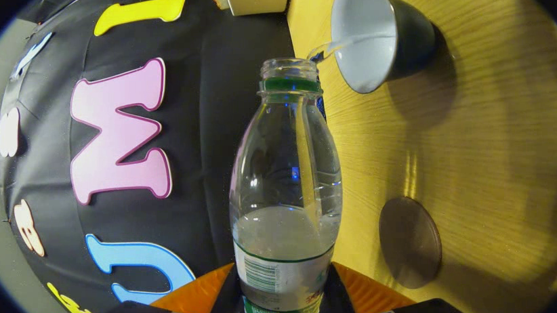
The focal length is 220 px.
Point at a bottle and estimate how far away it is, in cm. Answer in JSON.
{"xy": [286, 181], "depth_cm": 9.2}
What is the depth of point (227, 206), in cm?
43.9
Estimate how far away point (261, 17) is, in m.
0.447
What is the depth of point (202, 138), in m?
0.427
